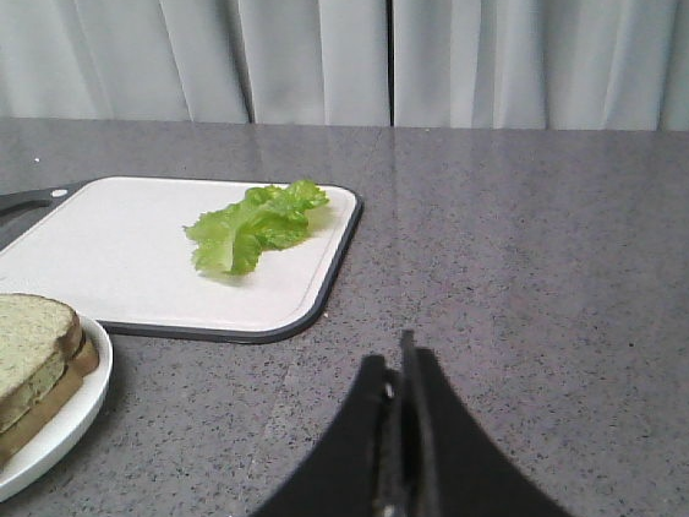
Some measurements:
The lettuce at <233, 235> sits 43.1 centimetres from the gripper's fingertips.
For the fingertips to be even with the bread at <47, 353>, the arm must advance 23.0 centimetres.
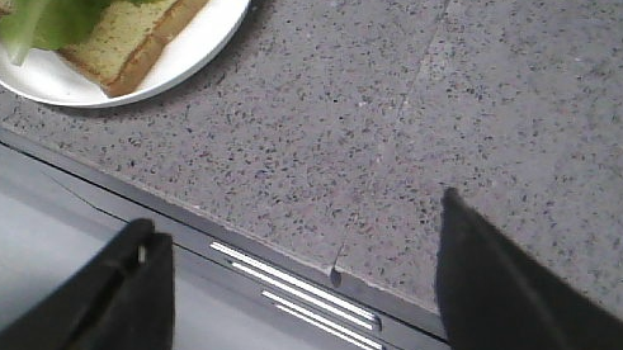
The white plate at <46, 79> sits 29.2 centimetres from the gripper's fingertips.
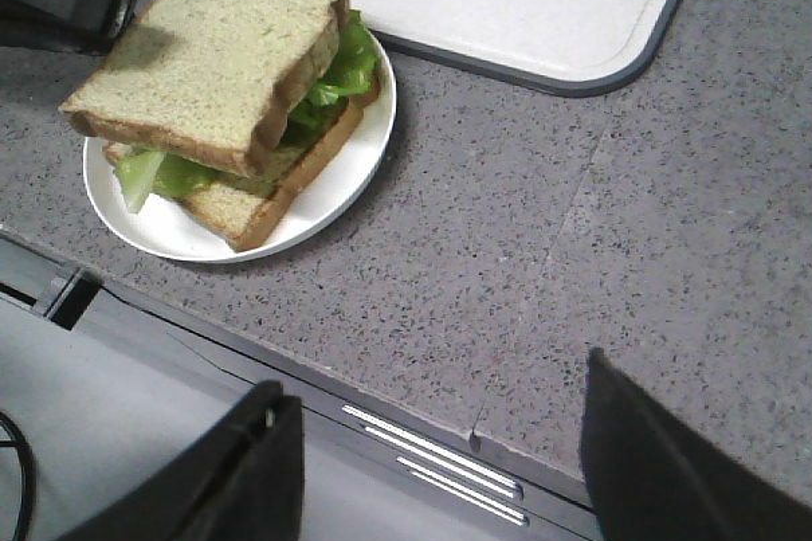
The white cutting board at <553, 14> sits 33.7 centimetres from the gripper's fingertips.
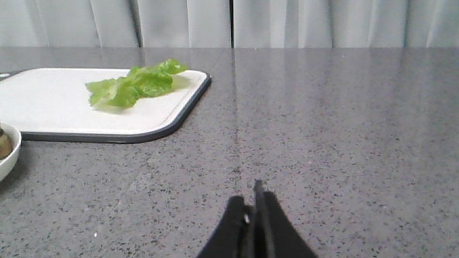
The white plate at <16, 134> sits 33.6 centimetres from the gripper's fingertips.
